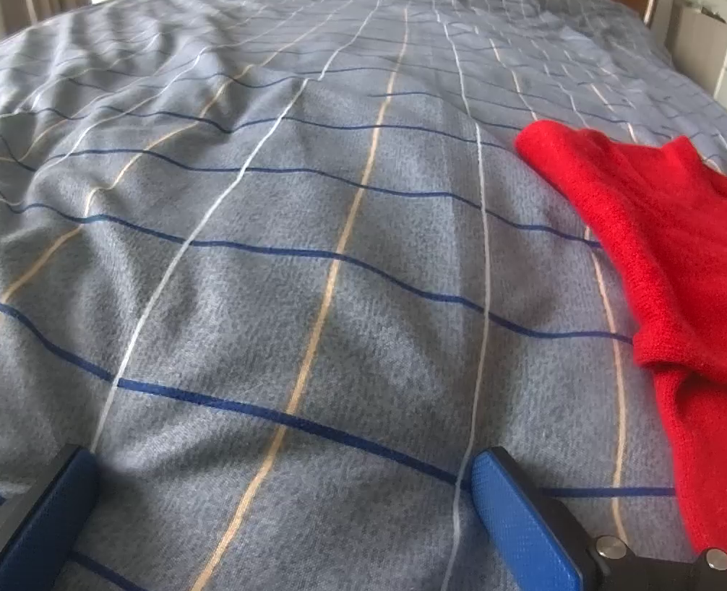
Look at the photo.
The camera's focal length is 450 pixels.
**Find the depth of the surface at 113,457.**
8.1 cm

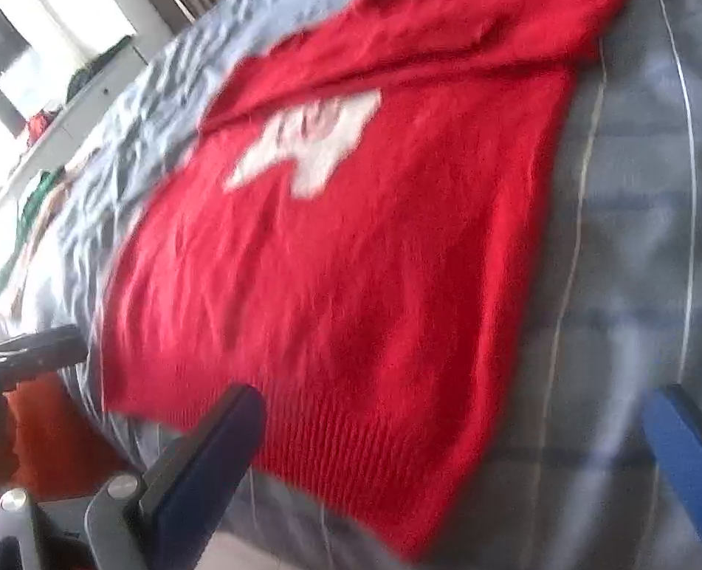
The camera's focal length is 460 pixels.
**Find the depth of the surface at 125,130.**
72.3 cm

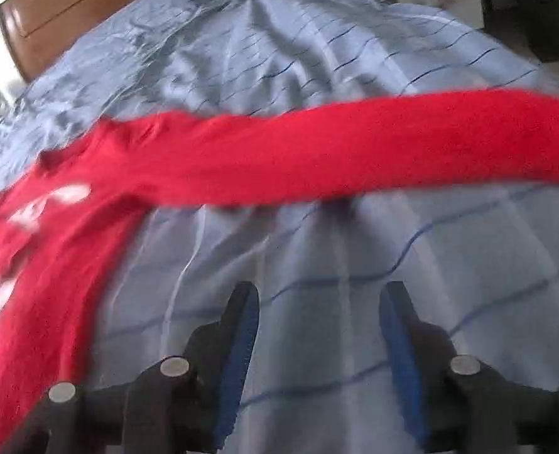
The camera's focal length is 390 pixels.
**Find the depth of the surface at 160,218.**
28.4 cm

